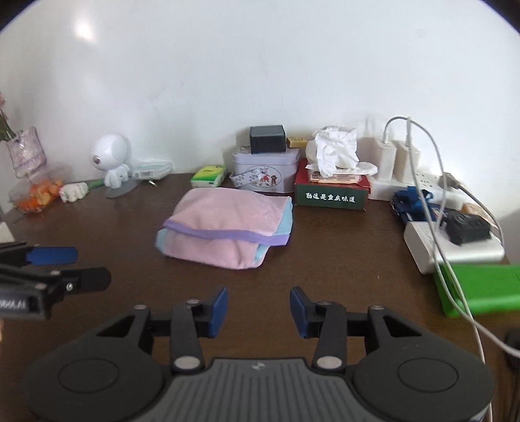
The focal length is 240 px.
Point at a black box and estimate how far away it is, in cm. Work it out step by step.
Position in the image: (267, 139)
Edges: (249, 140), (286, 138)
Span in the image = √((286 - 249)² + (140 - 138)²) = 37 px
Physical span ≈ 5.5 cm
Depth = focal length × physical span / span in the image = 240 × 5.5 / 37 = 35.7 cm
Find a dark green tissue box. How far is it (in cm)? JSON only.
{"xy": [331, 193], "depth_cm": 32.1}
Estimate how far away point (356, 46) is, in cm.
26.3
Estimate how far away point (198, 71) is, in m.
0.351
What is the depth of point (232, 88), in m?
0.363
